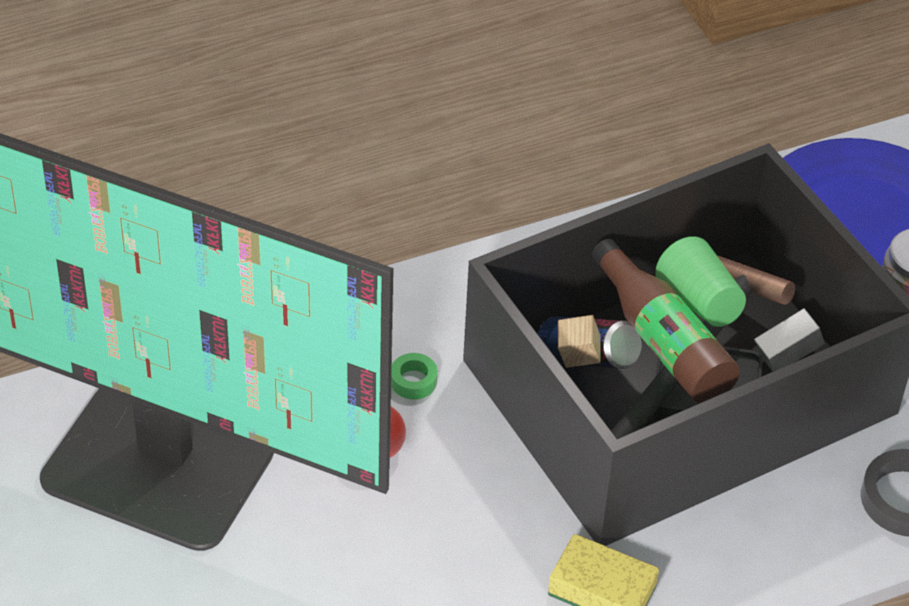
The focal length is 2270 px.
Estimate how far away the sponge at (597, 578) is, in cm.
236.1
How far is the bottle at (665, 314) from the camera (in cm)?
243.5
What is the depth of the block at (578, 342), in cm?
246.3
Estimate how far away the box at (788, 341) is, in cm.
260.0
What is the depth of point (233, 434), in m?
2.388
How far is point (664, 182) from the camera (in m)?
3.905
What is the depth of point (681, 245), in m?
2.509
